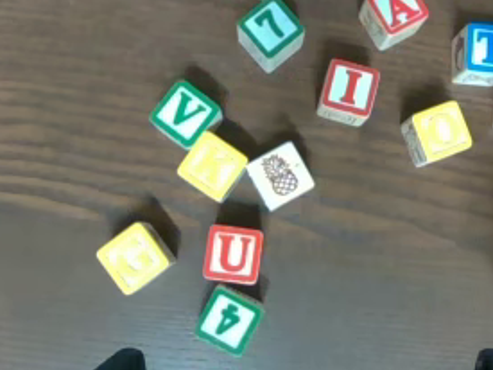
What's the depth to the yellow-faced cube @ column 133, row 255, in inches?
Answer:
12.8 inches
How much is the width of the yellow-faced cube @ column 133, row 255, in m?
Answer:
0.034 metres
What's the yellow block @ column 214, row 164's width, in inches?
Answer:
1.2 inches
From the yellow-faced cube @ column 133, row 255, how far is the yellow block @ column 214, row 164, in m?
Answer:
0.068 metres
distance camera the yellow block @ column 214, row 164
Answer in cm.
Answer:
33.2 centimetres
